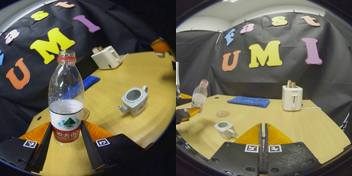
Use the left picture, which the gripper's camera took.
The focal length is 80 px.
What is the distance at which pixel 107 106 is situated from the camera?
10.85 inches

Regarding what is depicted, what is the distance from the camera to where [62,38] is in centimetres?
51.1

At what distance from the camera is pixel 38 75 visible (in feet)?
1.80

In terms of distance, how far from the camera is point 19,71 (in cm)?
49.1

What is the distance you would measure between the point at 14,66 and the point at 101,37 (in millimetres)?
914

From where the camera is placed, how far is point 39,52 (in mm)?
495

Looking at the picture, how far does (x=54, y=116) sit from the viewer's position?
0.333ft

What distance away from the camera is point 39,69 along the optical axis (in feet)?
1.77

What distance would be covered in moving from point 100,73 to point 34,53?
1.968 ft

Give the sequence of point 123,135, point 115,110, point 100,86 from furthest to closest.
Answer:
point 100,86 → point 115,110 → point 123,135

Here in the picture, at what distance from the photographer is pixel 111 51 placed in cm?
44.3

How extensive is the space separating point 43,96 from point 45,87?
107 millimetres

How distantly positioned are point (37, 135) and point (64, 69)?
0.11m

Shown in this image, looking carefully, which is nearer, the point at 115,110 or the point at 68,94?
the point at 68,94

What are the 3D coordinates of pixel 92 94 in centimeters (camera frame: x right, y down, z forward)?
(2.2, 4.1, 41.5)

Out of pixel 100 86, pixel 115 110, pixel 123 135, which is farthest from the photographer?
pixel 100 86

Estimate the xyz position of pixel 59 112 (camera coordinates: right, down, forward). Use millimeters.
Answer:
(-39, 39, 98)

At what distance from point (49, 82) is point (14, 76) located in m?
0.39

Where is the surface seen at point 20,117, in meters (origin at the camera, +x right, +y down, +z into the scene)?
(-0.685, 0.366, 0.535)

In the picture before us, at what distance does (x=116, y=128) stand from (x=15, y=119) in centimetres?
88.5

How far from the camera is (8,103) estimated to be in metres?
0.47

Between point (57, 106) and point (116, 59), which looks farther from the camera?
point (116, 59)

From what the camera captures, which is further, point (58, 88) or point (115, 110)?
point (115, 110)
